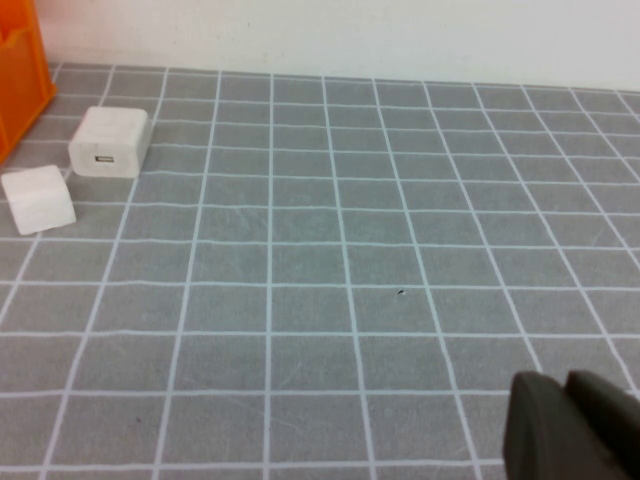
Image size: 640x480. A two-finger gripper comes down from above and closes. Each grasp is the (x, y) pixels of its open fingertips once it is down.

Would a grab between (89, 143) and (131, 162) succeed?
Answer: No

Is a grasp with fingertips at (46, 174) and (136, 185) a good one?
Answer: No

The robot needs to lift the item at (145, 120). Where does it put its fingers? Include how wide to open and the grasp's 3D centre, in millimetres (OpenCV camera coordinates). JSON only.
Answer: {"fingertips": [[52, 166], [159, 169]], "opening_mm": 71, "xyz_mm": [-146, -59, 421]}

